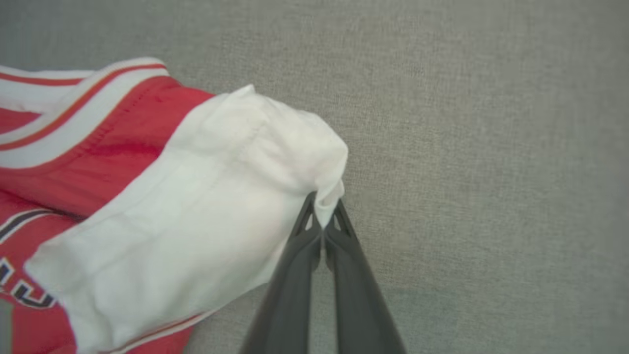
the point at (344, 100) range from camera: 17 centimeters
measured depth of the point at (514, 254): 16 centimeters
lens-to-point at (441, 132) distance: 16 centimeters
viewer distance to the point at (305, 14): 18 centimeters
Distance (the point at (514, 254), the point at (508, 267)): 1 centimeter
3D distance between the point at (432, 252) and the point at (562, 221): 9 centimeters
